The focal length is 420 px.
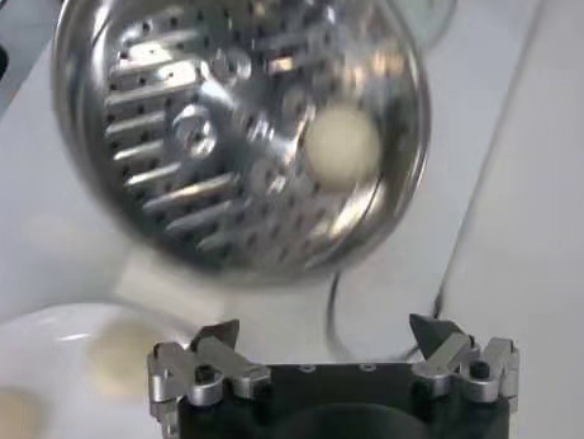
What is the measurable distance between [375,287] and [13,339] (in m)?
0.429

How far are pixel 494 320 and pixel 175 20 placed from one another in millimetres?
547

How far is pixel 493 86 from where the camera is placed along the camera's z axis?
0.663 meters

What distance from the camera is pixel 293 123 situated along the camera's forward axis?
404 millimetres

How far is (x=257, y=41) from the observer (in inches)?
15.78

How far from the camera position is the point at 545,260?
572 mm

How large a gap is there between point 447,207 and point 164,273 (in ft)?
1.353

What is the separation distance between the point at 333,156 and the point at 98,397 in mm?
366

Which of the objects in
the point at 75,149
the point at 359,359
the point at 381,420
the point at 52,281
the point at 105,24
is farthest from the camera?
the point at 359,359

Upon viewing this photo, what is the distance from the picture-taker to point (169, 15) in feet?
1.248

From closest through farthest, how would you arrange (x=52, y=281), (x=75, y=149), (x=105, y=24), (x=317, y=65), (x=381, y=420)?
(x=381, y=420)
(x=75, y=149)
(x=105, y=24)
(x=317, y=65)
(x=52, y=281)

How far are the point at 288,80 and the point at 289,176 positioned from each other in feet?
0.306

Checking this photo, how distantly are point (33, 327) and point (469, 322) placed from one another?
1.794 feet

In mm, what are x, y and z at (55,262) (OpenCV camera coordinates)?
(-261, 47, 468)

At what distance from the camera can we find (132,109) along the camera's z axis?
36.3 cm

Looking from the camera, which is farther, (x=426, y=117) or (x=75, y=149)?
(x=426, y=117)

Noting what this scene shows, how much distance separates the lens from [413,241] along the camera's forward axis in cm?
59.8

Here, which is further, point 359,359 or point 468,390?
point 359,359

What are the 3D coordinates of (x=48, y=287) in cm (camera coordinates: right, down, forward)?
(-26.6, 7.4, 46.3)

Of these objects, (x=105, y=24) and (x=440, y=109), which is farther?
(x=440, y=109)

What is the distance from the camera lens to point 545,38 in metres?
0.663

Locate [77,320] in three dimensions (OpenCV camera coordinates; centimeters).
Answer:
(-23.0, 10.8, 45.2)

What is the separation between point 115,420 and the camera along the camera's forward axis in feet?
1.524
